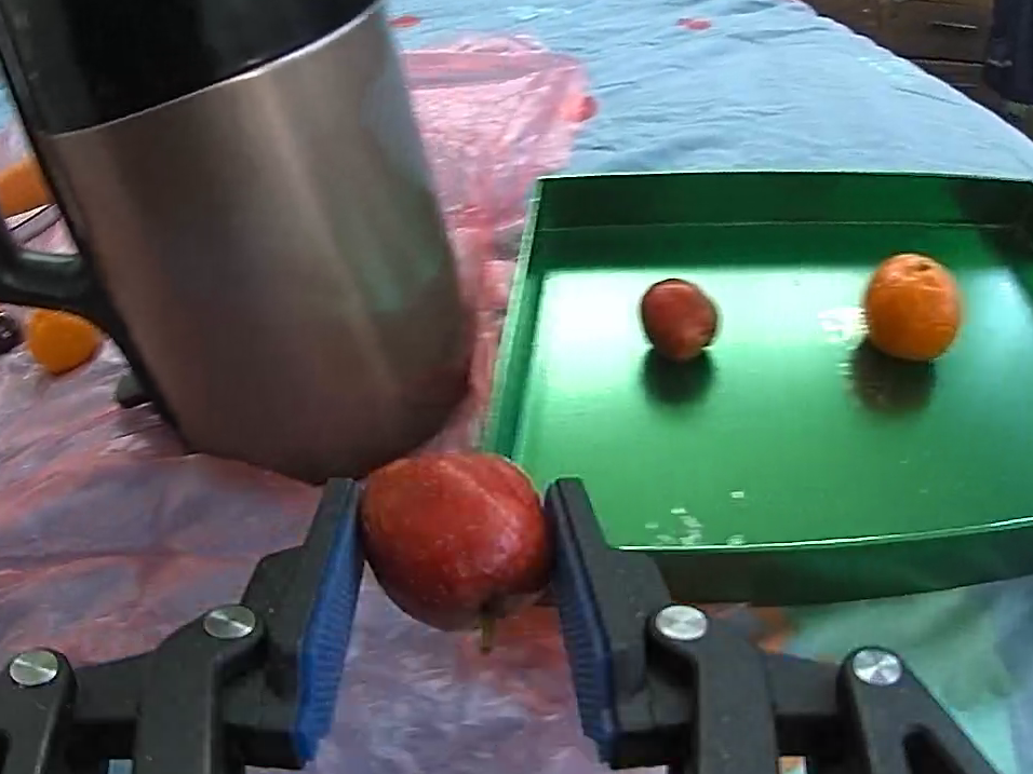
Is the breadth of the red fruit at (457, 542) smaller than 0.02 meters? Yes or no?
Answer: no
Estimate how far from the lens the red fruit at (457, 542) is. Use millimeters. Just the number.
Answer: 99
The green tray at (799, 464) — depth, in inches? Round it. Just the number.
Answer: 8
